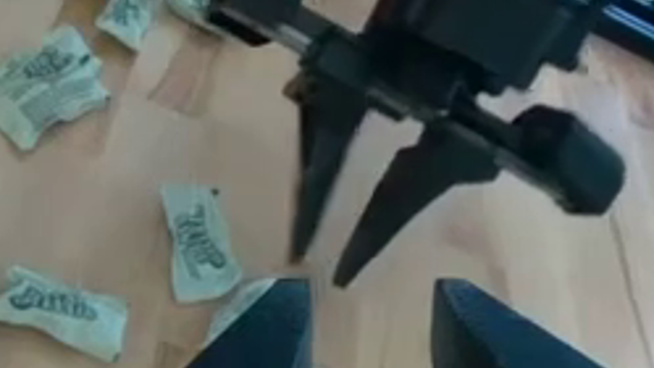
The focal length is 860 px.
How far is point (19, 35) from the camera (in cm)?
40.5
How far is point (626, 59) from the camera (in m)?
0.71
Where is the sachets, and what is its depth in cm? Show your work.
Location: (53, 316)
Endpoints: (3, 292), (125, 334)
Apparent size = √((125 - 3)² + (334 - 292)²) = 129 px
Actual size ≈ 4.6 cm
Depth = focal length × actual size / apparent size = 860 × 4.6 / 129 = 30.7 cm
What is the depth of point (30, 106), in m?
0.37
